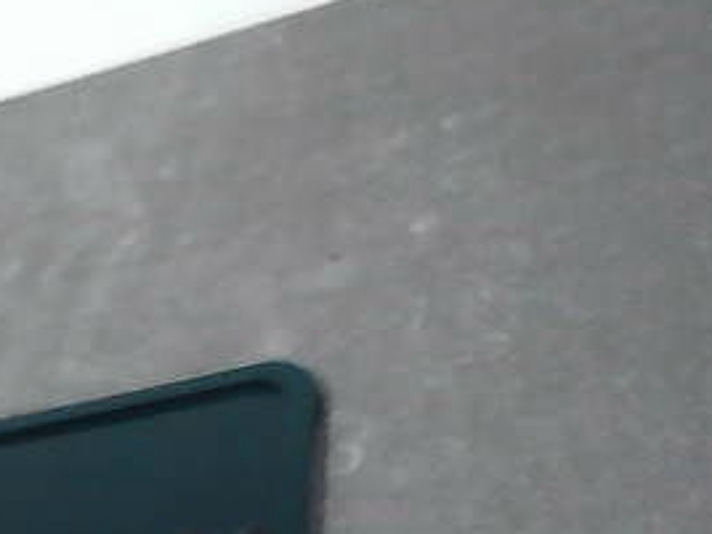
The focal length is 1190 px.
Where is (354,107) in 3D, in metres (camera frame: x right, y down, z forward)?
(-0.001, -0.083, 0.625)

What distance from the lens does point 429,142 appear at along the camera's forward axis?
57.7cm

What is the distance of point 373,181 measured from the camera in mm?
562

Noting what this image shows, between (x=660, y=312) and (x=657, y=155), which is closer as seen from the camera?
(x=660, y=312)

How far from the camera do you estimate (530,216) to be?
0.51m

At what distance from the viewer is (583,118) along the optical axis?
556 millimetres

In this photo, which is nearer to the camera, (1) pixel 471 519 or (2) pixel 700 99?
(1) pixel 471 519

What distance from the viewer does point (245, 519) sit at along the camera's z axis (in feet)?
1.33

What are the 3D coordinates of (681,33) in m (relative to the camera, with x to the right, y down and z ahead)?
(0.152, -0.110, 0.590)

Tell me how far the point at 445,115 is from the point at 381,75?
0.07 metres

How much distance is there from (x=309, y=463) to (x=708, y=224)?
0.18 metres

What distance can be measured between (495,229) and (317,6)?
29.2 centimetres

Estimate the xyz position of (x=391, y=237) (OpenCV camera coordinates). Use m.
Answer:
(0.015, -0.013, 0.521)

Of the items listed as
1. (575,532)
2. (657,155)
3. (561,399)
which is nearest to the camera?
(575,532)

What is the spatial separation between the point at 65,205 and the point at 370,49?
0.627 feet

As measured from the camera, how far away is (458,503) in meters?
0.39

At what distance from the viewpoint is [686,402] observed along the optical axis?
1.314 feet

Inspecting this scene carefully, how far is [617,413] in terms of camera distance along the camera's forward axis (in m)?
0.41

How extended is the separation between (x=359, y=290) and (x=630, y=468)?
150 millimetres

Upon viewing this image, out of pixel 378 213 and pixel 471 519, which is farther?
pixel 378 213

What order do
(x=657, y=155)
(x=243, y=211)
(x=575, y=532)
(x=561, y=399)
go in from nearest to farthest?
(x=575, y=532), (x=561, y=399), (x=657, y=155), (x=243, y=211)

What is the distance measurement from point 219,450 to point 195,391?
0.03m

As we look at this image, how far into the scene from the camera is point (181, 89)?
2.333 feet
